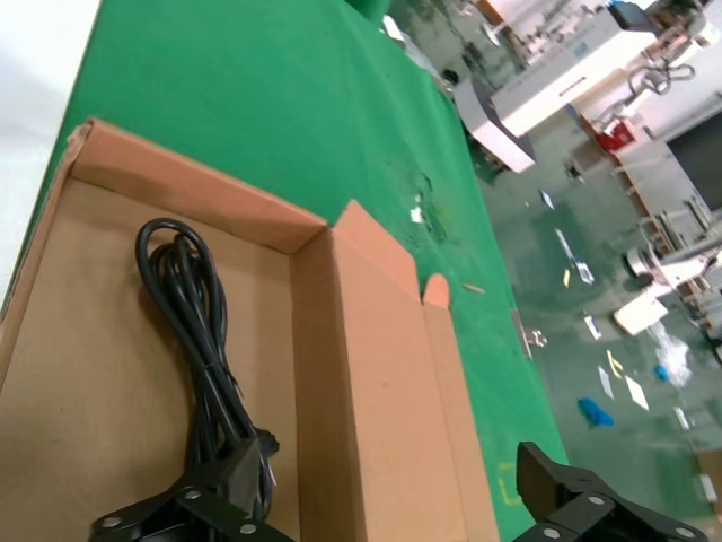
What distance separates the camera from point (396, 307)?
0.417m

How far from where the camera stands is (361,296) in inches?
14.01

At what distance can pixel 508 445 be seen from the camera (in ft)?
1.582

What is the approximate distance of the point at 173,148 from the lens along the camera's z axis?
34.6 cm

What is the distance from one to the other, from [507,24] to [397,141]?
635.5cm

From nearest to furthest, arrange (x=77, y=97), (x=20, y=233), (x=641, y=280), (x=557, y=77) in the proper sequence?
(x=20, y=233), (x=77, y=97), (x=557, y=77), (x=641, y=280)

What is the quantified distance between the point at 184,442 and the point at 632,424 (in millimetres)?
3326

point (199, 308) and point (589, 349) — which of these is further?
point (589, 349)

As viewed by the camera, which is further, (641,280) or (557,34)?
(557,34)

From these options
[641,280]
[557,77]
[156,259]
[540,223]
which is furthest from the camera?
[641,280]

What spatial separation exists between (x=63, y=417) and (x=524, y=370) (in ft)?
1.694

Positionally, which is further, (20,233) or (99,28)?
(99,28)

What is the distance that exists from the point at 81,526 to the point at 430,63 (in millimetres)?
3791

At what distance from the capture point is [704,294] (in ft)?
18.130

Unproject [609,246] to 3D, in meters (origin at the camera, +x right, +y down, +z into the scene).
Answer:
(2.644, -0.293, 4.712)

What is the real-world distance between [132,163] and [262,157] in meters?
0.155

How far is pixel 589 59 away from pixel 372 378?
2.941 metres

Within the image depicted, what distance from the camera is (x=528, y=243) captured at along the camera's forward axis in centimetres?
307.9

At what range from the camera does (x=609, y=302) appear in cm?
378.7

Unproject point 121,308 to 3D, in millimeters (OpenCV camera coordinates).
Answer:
(-145, 21, 263)

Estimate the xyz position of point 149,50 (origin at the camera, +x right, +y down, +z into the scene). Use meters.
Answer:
(-0.183, -0.192, 0.374)

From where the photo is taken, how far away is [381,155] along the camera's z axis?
1.909ft

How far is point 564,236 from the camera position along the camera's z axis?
3.752 m
